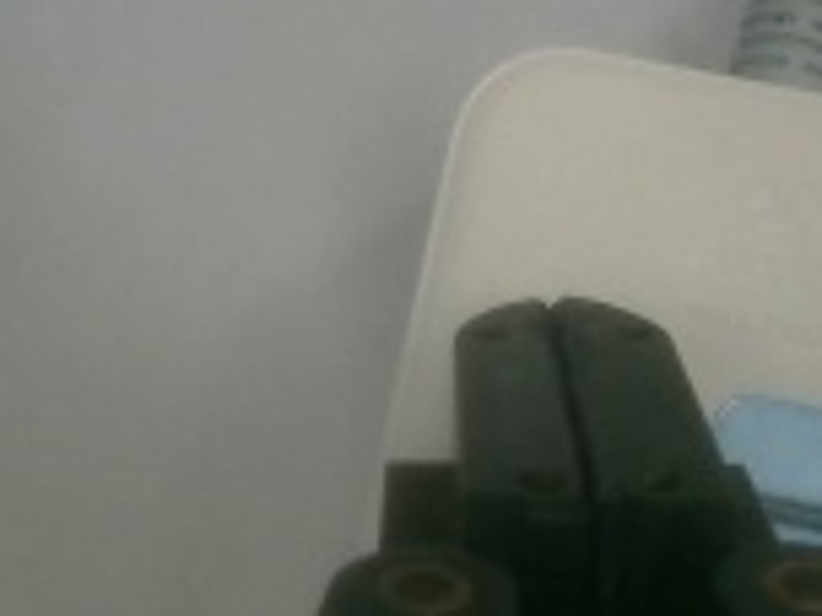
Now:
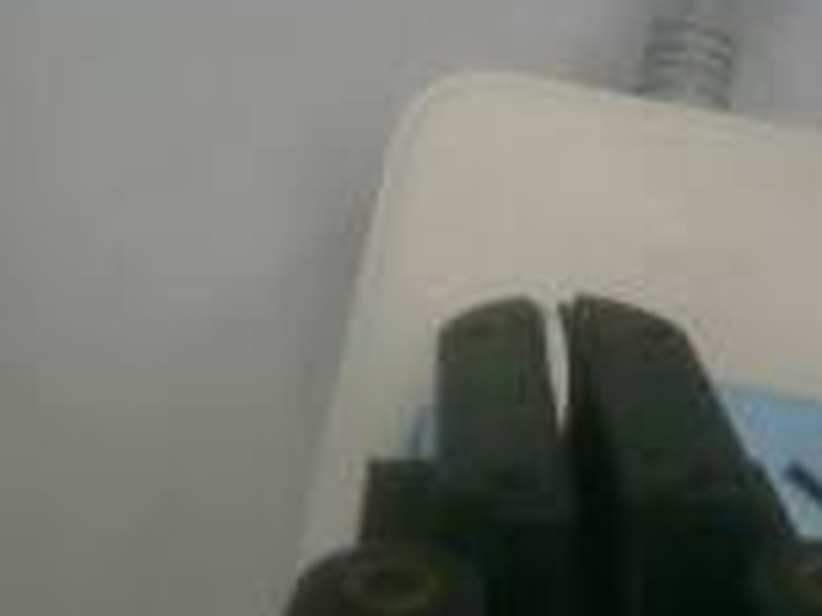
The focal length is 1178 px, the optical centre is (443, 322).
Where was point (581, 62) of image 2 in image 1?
[667, 38]
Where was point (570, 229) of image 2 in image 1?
[658, 229]
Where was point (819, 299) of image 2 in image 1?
out of view
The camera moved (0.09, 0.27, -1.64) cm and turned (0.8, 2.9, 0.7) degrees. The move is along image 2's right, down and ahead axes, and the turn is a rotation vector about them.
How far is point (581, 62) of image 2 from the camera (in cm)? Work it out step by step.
In image 1: (667, 38)
Lens distortion: small
Corrected for the turn = (667, 38) rotated by (-0.8, -2.9, -0.7) degrees = (602, 55)
Disparity in x = 602 - 581 = 21 px
Pixels from centre = 602 - 443 = 159 px
Depth = (focal length * move right - pixels from centre * move ahead) / disparity = (1178 * 0.09 - 159 * (-1.64)) / 21 = (106.02 - (-260.76)) / 21 = 366.78 / 21 = 17.5 cm
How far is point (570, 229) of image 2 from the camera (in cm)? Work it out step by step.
In image 1: (658, 229)
Lens distortion: small
Corrected for the turn = (658, 229) rotated by (-0.8, -2.9, -0.7) degrees = (596, 244)
Disparity in x = 596 - 570 = 26 px
Pixels from centre = 596 - 443 = 153 px
Depth = (focal length * move right - pixels from centre * move ahead) / disparity = (1178 * 0.09 - 153 * (-1.64)) / 26 = (106.02 - (-250.92)) / 26 = 356.94 / 26 = 13.7 cm
